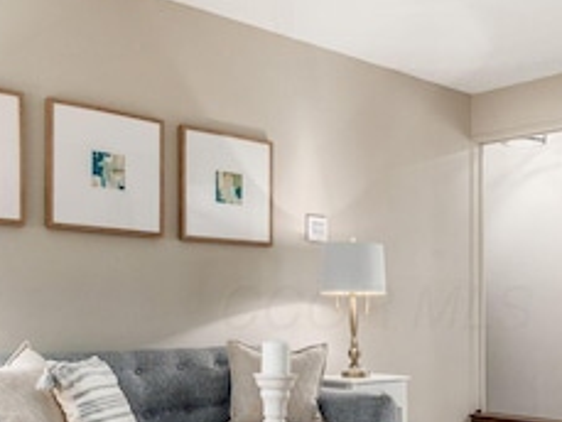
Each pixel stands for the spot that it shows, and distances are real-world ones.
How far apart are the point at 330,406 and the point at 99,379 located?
1.09 m

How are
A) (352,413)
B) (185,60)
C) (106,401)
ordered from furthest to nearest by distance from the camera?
(185,60), (352,413), (106,401)

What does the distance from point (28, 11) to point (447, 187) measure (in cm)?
282

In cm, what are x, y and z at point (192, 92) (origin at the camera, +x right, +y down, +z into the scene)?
(-42, -58, 432)

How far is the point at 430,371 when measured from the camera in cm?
522

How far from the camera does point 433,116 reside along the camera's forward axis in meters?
5.47

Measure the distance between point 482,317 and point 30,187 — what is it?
3.14 metres

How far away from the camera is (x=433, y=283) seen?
5.32 m

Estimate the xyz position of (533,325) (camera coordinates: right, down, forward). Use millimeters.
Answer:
(1822, 821, 5761)

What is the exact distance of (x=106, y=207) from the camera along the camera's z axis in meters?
3.94

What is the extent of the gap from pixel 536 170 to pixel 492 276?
2.71ft

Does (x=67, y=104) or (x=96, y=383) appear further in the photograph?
(x=67, y=104)

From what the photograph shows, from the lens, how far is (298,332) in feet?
15.1

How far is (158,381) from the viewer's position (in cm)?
357

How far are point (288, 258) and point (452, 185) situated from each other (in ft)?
4.93

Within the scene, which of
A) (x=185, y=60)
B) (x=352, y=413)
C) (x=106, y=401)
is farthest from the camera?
(x=185, y=60)

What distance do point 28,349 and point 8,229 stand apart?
23.5 inches

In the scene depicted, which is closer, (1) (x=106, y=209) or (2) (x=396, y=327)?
(1) (x=106, y=209)

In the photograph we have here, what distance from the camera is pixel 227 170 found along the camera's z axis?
14.4ft

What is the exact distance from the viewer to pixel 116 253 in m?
3.97

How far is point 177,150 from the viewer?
4223 mm

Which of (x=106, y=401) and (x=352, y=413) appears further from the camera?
(x=352, y=413)

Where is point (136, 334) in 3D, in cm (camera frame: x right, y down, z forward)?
(-67, 60, 398)
